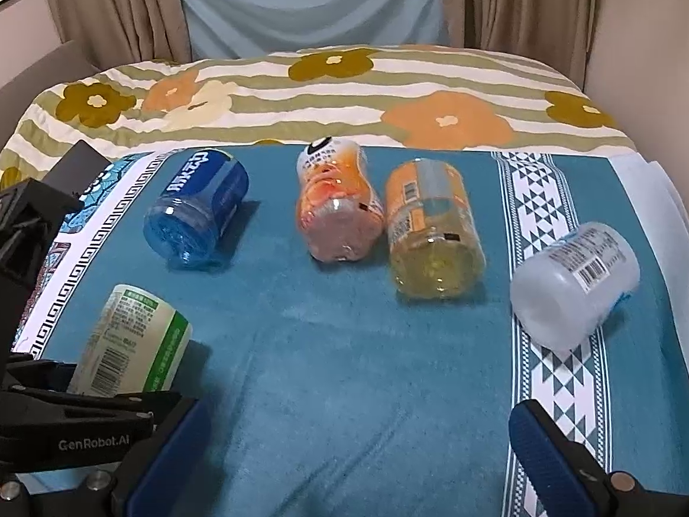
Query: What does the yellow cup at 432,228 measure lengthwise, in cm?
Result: 9.7cm.
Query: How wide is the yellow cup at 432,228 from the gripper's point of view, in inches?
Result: 2.1in.
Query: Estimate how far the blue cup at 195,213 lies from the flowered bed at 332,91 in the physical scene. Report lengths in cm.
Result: 74.1cm.
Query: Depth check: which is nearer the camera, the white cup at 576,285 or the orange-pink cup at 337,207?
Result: The white cup.
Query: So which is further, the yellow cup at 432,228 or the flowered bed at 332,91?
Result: The flowered bed.
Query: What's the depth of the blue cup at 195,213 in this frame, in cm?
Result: 24.1cm.
